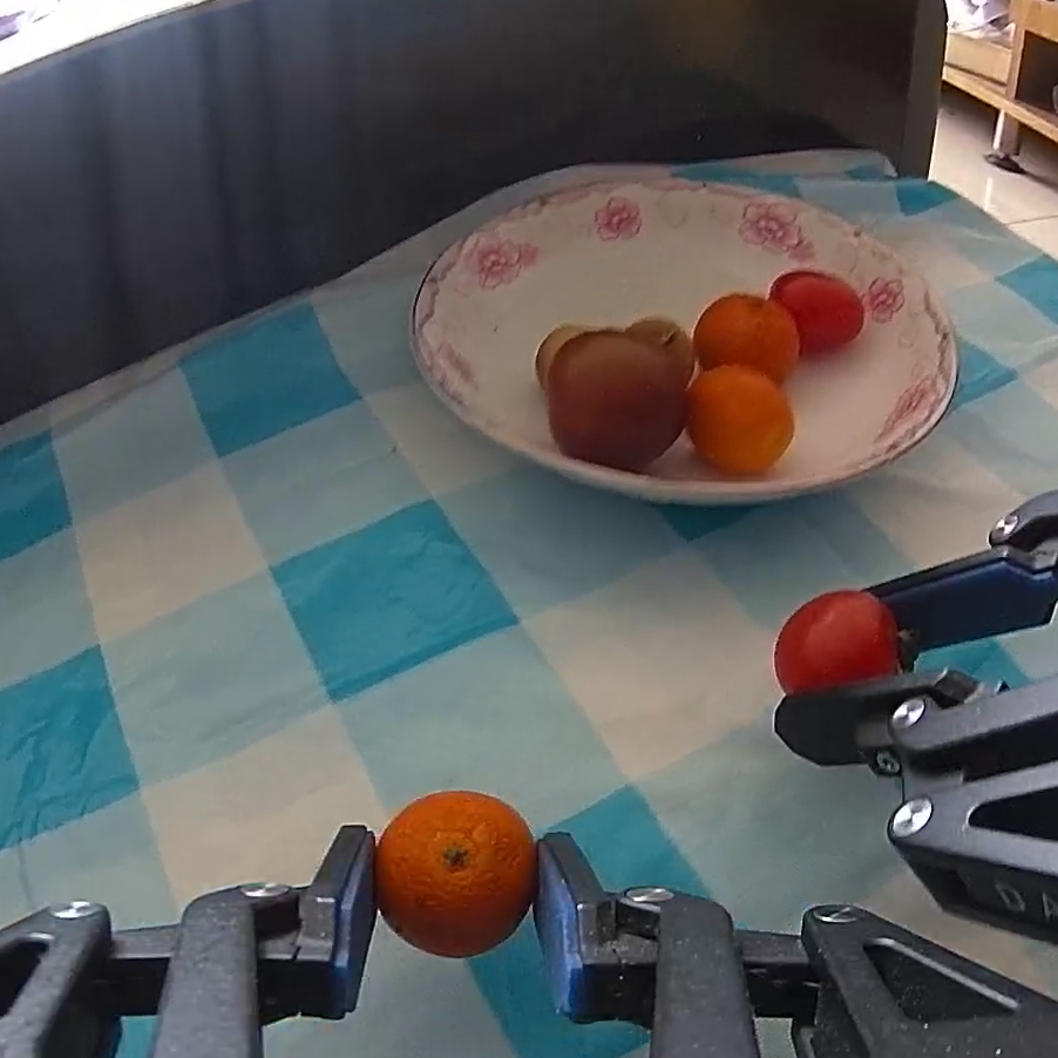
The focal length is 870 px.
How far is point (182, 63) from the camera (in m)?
0.228
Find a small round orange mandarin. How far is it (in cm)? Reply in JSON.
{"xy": [454, 872], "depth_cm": 13.3}
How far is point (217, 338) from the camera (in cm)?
31.3
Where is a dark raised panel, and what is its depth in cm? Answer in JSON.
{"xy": [329, 138], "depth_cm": 27.5}
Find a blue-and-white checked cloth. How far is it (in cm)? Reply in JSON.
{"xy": [164, 655], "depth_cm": 23.6}
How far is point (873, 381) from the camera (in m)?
0.252
